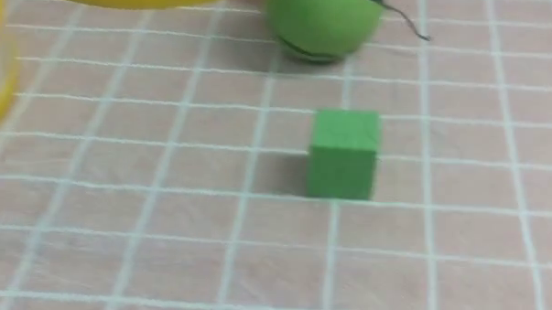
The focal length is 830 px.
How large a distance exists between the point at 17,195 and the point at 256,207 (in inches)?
4.98

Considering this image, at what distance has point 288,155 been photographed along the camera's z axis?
18.29 inches

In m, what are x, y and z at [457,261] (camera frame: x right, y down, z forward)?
(0.087, 0.052, 0.399)

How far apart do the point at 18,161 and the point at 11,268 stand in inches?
3.32

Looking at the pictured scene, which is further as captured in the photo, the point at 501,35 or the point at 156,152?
the point at 501,35

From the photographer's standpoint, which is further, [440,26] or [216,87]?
[440,26]

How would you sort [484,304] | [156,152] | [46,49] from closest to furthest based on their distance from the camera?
[484,304], [156,152], [46,49]

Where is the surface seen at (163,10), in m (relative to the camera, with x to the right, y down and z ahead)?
(-0.080, -0.103, 0.596)

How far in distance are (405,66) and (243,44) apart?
0.355 ft

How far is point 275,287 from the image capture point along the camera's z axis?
386mm

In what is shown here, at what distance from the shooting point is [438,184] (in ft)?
1.461

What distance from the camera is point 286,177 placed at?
1.475 ft

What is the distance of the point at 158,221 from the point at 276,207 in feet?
0.201

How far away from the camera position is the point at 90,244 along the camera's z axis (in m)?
0.407

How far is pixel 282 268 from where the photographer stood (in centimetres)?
39.6

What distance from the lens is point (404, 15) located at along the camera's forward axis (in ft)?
1.936

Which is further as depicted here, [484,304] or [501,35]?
[501,35]

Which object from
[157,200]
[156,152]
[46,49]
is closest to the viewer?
[157,200]

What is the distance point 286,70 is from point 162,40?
0.091 metres

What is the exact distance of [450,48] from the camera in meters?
0.556

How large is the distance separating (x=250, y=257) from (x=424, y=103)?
0.166 meters

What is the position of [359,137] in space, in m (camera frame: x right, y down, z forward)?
(0.042, -0.009, 0.422)

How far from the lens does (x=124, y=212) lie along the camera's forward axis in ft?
1.402
